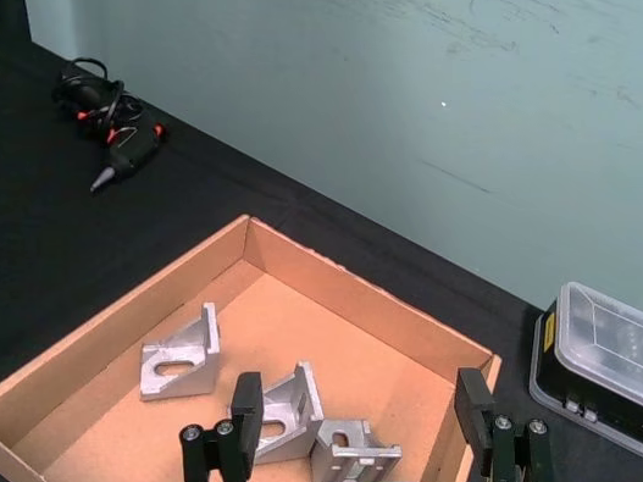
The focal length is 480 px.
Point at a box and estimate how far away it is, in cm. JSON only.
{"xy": [68, 430], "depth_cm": 24.0}
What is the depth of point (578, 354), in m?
0.306
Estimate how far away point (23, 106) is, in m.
0.465
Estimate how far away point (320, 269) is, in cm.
34.1
